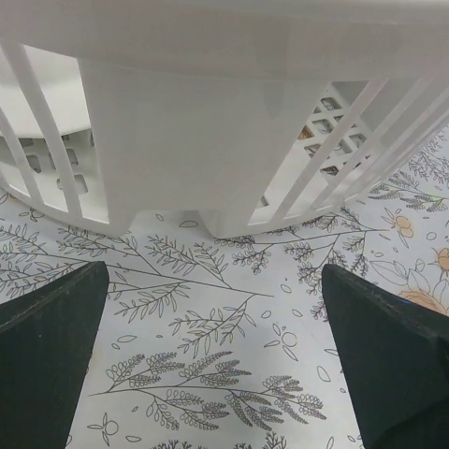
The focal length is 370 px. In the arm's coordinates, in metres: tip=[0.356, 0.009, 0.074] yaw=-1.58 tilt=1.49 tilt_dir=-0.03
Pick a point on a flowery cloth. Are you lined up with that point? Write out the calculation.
Flowery cloth: at (215, 357)
Spot straight below the gripper: (194, 320)
Offset right in the image ≈ 0.011 m
Offset up in the image ≈ -0.019 m
Image right, in the arm's axes = (cos(yaw), sin(yaw)) = (cos(-1.58), sin(-1.58)) = (-0.009, -1.000)
Image up, in the arm's axes = (-sin(yaw), cos(yaw)) = (1.000, -0.009)
Move = offset right * image right + offset up * image up = 0.011 * (-0.009, -1.000) + (-0.019) * (1.000, -0.009) = (-0.019, -0.011) m
Goal = tip + move = (0.356, 0.009) + (-0.019, -0.011) = (0.337, -0.002) m
Length of the move = sqrt((-0.019)^2 + (-0.011)^2) = 0.022 m
Lined up (within 0.02 m)? 0.022 >= 0.02, so no
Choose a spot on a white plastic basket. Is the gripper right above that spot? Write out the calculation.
White plastic basket: at (105, 109)
Spot straight below the gripper: (194, 320)
Offset right in the image ≈ -0.045 m
Offset up in the image ≈ 0.029 m
Image right, in the arm's axes = (cos(yaw), sin(yaw)) = (cos(-1.58), sin(-1.58)) = (-0.009, -1.000)
Image up, in the arm's axes = (-sin(yaw), cos(yaw)) = (1.000, -0.009)
Move = offset right * image right + offset up * image up = -0.045 * (-0.009, -1.000) + 0.029 * (1.000, -0.009) = (0.029, 0.045) m
Goal = tip + move = (0.356, 0.009) + (0.029, 0.045) = (0.385, 0.054) m
Length of the move = sqrt(0.029^2 + 0.045^2) = 0.054 m
Lined up (within 0.02 m)? 0.054 >= 0.02, so no
